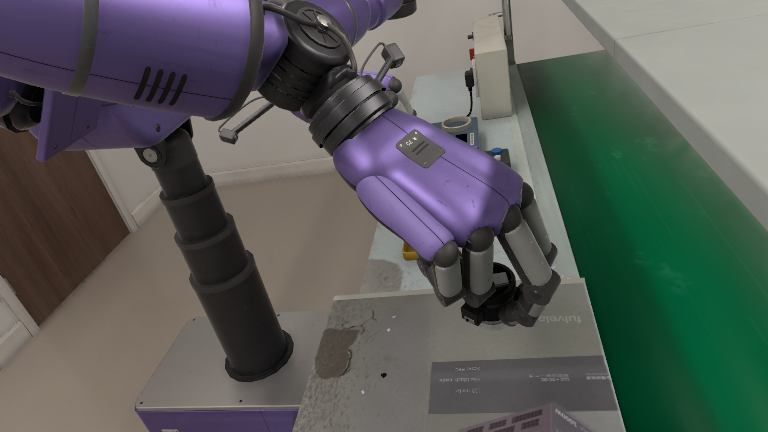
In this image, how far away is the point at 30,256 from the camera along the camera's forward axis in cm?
238.4

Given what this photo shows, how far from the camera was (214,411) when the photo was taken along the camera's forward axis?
1381 mm

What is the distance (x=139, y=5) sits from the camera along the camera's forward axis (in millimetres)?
364

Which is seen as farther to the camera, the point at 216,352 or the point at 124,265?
the point at 124,265

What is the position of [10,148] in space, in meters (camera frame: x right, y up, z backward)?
(-1.707, 0.308, -2.342)

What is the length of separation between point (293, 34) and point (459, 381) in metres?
0.478

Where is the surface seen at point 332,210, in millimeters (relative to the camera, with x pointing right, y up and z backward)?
(-279, 30, -2779)

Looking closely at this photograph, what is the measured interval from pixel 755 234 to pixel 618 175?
281 millimetres

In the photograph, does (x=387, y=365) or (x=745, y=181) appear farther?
(x=387, y=365)

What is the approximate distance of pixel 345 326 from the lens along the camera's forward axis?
0.821m

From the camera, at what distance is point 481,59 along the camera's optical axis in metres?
1.342

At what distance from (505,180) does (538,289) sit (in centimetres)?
11.1

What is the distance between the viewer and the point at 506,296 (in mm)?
573

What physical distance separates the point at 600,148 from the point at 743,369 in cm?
64.1

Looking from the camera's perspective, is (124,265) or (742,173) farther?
(124,265)

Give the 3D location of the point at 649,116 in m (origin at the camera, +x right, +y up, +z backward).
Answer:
(0.644, 0.241, -1.244)

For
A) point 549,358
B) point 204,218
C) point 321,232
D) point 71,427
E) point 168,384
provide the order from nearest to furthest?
point 549,358 < point 204,218 < point 168,384 < point 71,427 < point 321,232

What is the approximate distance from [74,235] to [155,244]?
393 mm

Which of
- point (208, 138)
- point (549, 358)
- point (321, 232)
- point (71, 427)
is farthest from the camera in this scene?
point (208, 138)

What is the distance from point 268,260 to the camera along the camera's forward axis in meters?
2.480

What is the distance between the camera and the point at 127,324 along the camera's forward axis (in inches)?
89.29

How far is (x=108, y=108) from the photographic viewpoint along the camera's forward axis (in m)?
0.857

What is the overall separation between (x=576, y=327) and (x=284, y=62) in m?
0.528
